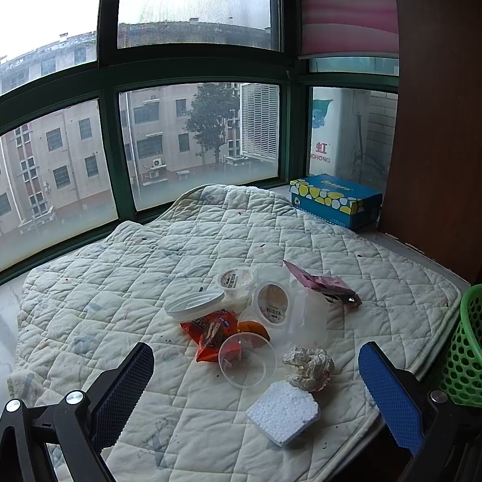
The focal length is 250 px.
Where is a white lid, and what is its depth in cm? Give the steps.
Location: (200, 306)
Edges: (167, 314), (223, 297)
Apparent size = sqrt((223 - 167)^2 + (314 - 297)^2) = 59 px
Real size: about 8.4 cm
Depth = focal length * real size / apparent size = 250 * 8.4 / 59 = 35.6 cm
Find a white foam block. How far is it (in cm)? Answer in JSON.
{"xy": [285, 410], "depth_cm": 23.4}
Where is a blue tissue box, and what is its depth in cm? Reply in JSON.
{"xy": [348, 204], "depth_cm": 55.5}
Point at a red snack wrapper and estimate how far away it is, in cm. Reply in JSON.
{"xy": [209, 330], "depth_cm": 32.4}
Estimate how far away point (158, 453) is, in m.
0.21
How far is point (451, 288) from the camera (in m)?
0.40
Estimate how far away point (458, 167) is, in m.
0.36
